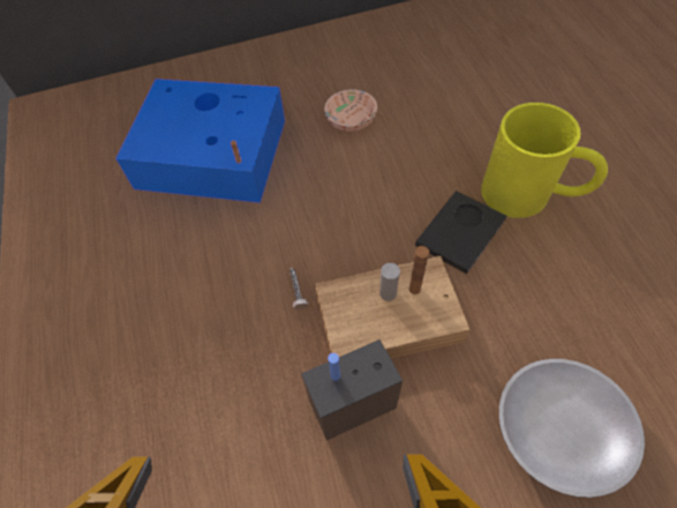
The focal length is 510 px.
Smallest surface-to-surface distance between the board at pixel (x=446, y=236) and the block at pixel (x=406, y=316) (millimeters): 12
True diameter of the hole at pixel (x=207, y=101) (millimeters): 30
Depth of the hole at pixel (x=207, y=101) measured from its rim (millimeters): 20
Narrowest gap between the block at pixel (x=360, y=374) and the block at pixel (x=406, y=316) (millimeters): 9
